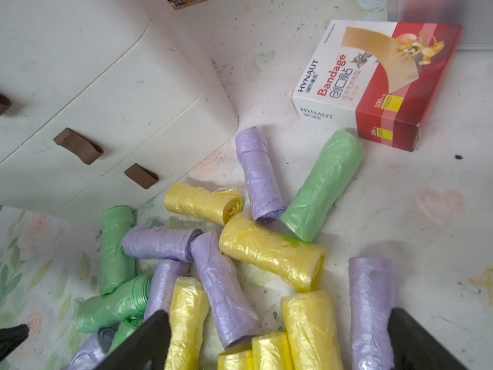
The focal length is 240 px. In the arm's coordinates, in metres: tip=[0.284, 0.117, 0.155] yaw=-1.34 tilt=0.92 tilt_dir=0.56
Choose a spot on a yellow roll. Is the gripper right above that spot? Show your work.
Yellow roll: pixel (307, 308)
Spot straight below the gripper: (343, 302)
Gap right in the picture ≈ -0.023 m
Gap up in the picture ≈ -0.004 m
Picture right, in the arm's axes = (cos(yaw), sin(yaw)) = (cos(-1.34), sin(-1.34)) = (0.229, -0.973)
Picture up, in the arm's axes = (-sin(yaw), cos(yaw)) = (0.973, 0.229)
Move = gap right × picture right + gap up × picture up = -0.023 × (0.229, -0.973) + (-0.004) × (0.973, 0.229) = (-0.009, 0.021) m
New position = tip + move = (0.284, 0.117) + (-0.009, 0.021) = (0.275, 0.138) m
Distance to move = √((-0.009)² + 0.021²) = 0.023 m
Lined up (within 0.02 m)? 0.023 ≥ 0.02, so no
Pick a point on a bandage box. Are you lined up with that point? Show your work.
Bandage box: pixel (369, 82)
Spot straight below the gripper: (343, 302)
Gap right in the picture ≈ 0.050 m
Gap up in the picture ≈ 0.183 m
Picture right, in the arm's axes = (cos(yaw), sin(yaw)) = (cos(-1.34), sin(-1.34)) = (0.229, -0.973)
Picture up, in the arm's axes = (-sin(yaw), cos(yaw)) = (0.973, 0.229)
Move = gap right × picture right + gap up × picture up = 0.050 × (0.229, -0.973) + 0.183 × (0.973, 0.229) = (0.190, -0.007) m
New position = tip + move = (0.284, 0.117) + (0.190, -0.007) = (0.474, 0.110) m
Distance to move = √(0.190² + (-0.007)²) = 0.190 m
Lined up (within 0.02 m)? 0.190 ≥ 0.02, so no
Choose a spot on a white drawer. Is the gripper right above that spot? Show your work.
White drawer: pixel (46, 20)
Spot straight below the gripper: (343, 302)
Gap right in the picture ≈ -0.159 m
Gap up in the picture ≈ 0.175 m
Picture right, in the arm's axes = (cos(yaw), sin(yaw)) = (cos(-1.34), sin(-1.34)) = (0.229, -0.973)
Picture up, in the arm's axes = (-sin(yaw), cos(yaw)) = (0.973, 0.229)
Move = gap right × picture right + gap up × picture up = -0.159 × (0.229, -0.973) + 0.175 × (0.973, 0.229) = (0.134, 0.195) m
New position = tip + move = (0.284, 0.117) + (0.134, 0.195) = (0.418, 0.312) m
Distance to move = √(0.134² + 0.195²) = 0.237 m
Lined up (within 0.02 m)? 0.237 ≥ 0.02, so no
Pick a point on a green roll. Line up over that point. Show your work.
Green roll: pixel (340, 158)
Spot straight below the gripper: (343, 302)
Gap right in the picture ≈ 0.015 m
Gap up in the picture ≈ 0.119 m
Picture right, in the arm's axes = (cos(yaw), sin(yaw)) = (cos(-1.34), sin(-1.34)) = (0.229, -0.973)
Picture up, in the arm's axes = (-sin(yaw), cos(yaw)) = (0.973, 0.229)
Move = gap right × picture right + gap up × picture up = 0.015 × (0.229, -0.973) + 0.119 × (0.973, 0.229) = (0.119, 0.013) m
New position = tip + move = (0.284, 0.117) + (0.119, 0.013) = (0.403, 0.130) m
Distance to move = √(0.119² + 0.013²) = 0.120 m
Lined up to begin with (within 0.02 m)? 0.120 ≥ 0.02, so no
